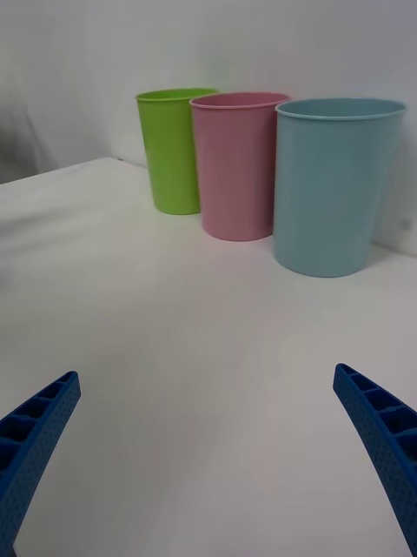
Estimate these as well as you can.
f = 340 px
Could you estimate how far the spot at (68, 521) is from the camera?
Looks like 26.0 centimetres.
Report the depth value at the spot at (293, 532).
24.6 centimetres or so.
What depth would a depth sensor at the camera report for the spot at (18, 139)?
It's roughly 177.2 centimetres from the lens.
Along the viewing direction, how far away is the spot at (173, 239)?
It's about 63.1 centimetres away.
